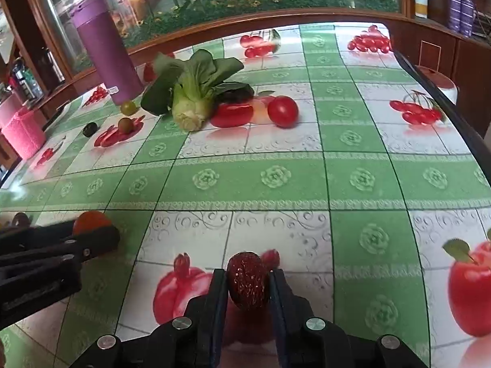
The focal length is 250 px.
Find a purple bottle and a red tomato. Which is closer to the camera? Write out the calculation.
Purple bottle: at (100, 36), depth ≈ 27.1 cm
Red tomato: at (282, 111), depth ≈ 21.1 cm
Compare the depths: 21.1 < 27.1
Answer: red tomato
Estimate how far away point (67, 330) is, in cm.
13.9
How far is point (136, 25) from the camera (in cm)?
87.2
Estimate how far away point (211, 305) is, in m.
0.089
